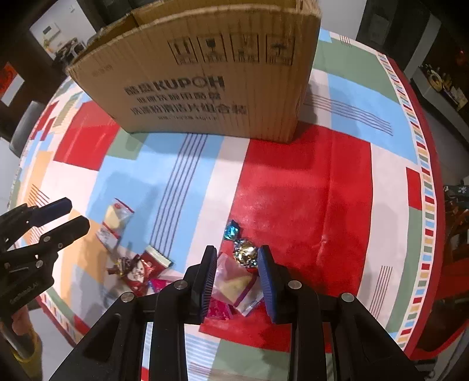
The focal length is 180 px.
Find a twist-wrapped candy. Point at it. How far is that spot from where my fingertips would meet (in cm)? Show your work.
Where the fingertips would meet: pixel (238, 251), depth ≈ 12.9 cm
Twist-wrapped candy: pixel (245, 253), depth ≈ 15.8 cm
Forward = object depth - fingertip depth = 15.8 - 12.9 = 2.9 cm
Right of the fingertips ≈ 0.6 cm
Down from the fingertips ≈ 1.0 cm
Distance = √(forward² + right² + down²) = √(2.9² + 0.6² + 1.0²) = 3.1 cm
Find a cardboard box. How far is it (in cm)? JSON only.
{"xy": [207, 66], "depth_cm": 10.2}
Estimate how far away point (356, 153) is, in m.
0.184
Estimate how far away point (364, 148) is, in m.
0.185
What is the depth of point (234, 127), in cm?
18.0
